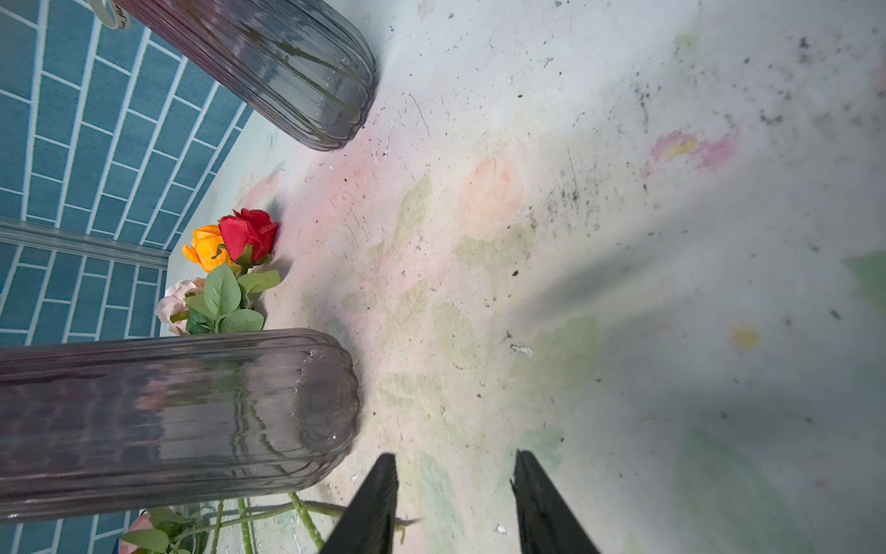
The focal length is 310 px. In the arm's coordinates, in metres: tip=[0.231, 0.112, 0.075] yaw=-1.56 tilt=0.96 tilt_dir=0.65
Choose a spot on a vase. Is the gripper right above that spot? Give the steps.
Vase: pixel (176, 420)
Spot straight below the gripper: (541, 435)
Offset right in the picture ~ -0.157 m
Offset up in the picture ~ 0.005 m
Picture right, in the arm's axes = (cos(yaw), sin(yaw)) = (cos(-1.56), sin(-1.56)) = (0.011, -1.000)
Picture up, in the arm's axes = (-sin(yaw), cos(yaw)) = (1.000, 0.011)
Move = offset right * picture right + offset up * picture up = -0.157 * (0.011, -1.000) + 0.005 * (1.000, 0.011) = (0.003, 0.157) m
New position = tip + move = (0.231, 0.112) + (0.003, 0.157) = (0.234, 0.269) m
Distance to move = sqrt(0.003**2 + 0.157**2) = 0.157 m
Lined up (within 0.02 m)? 0.157 >= 0.02, so no
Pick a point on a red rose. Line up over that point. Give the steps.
Red rose: pixel (247, 227)
Spot straight below the gripper: (541, 435)
Offset right in the picture ~ -0.291 m
Offset up in the picture ~ 0.167 m
Picture right, in the arm's axes = (cos(yaw), sin(yaw)) = (cos(-1.56), sin(-1.56)) = (0.011, -1.000)
Picture up, in the arm's axes = (-sin(yaw), cos(yaw)) = (1.000, 0.011)
Move = offset right * picture right + offset up * picture up = -0.291 * (0.011, -1.000) + 0.167 * (1.000, 0.011) = (0.164, 0.293) m
New position = tip + move = (0.231, 0.112) + (0.164, 0.293) = (0.395, 0.405) m
Distance to move = sqrt(0.164**2 + 0.293**2) = 0.336 m
Already lined up (within 0.02 m)? 0.336 >= 0.02, so no
